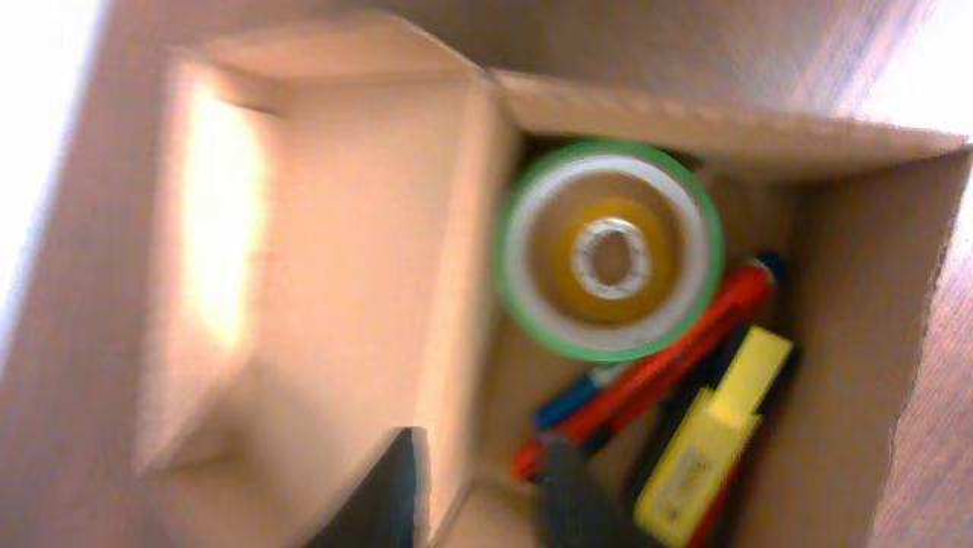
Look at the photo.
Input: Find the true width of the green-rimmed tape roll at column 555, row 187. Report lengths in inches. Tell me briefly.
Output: Around 3.6 in across.
